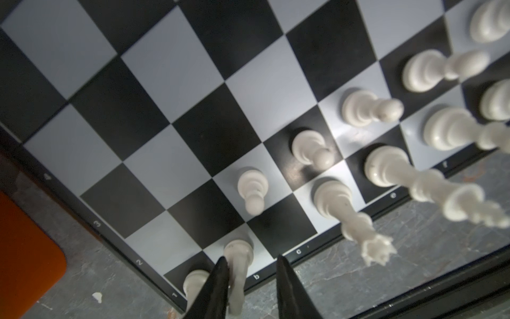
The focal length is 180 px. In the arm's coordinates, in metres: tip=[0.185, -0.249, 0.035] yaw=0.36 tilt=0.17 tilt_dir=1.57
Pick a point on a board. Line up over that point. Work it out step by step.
Board: at (165, 82)
Where the gripper would land: (250, 253)
Gap right in the image: about -0.037 m
Gap up in the image: about 0.084 m
Image right, in the arm's axes = (cos(yaw), sin(yaw)) = (cos(0.36), sin(0.36)) = (0.936, 0.352)
Image up, in the arm's axes = (-sin(yaw), cos(yaw)) = (-0.352, 0.936)
Move = gap right * image right + gap up * image up = -0.037 * (0.936, 0.352) + 0.084 * (-0.352, 0.936) = (-0.064, 0.066) m
New position = tip + move = (0.185, -0.249) + (-0.064, 0.066) = (0.121, -0.183) m
Distance to move = sqrt((-0.064)^2 + 0.066^2) = 0.092 m
Lined up before moving (within 0.02 m)? 0.092 >= 0.02, so no
